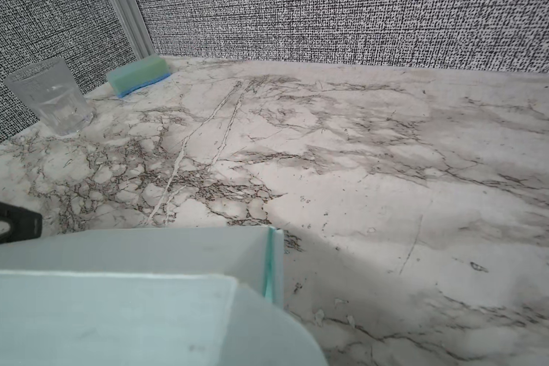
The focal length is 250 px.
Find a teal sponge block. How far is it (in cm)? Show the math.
Pixel: (148, 70)
Edges: (111, 86), (165, 62)
Size in the image = √((165 − 111)² + (86 − 62)²) = 59 px
Actual size ≈ 10.9 cm
Depth = focal length × actual size ÷ size in the image = 250 × 10.9 ÷ 59 = 46.2 cm
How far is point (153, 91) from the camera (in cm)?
46.6
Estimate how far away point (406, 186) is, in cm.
21.1
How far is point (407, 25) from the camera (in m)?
0.36
